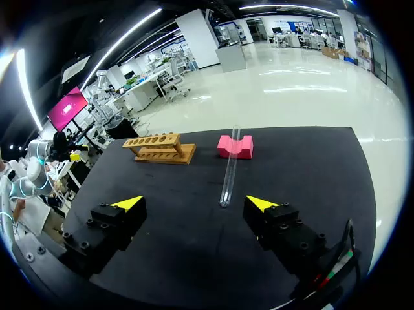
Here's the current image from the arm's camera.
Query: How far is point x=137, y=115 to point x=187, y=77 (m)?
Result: Around 2.2 m, point to point.
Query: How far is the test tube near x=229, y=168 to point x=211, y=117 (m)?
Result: Around 1.8 m, point to point.
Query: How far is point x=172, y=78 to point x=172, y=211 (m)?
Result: Around 3.4 m, point to point.
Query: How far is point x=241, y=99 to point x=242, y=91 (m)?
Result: Around 0.3 m, point to point.
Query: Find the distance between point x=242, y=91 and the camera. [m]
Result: Close to 2.2 m.
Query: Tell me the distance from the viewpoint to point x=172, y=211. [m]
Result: It's about 0.3 m away.
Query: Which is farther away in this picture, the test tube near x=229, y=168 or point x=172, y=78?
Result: I'd go with point x=172, y=78.
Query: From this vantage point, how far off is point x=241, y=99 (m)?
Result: Point x=241, y=99 sits about 2.1 m away.
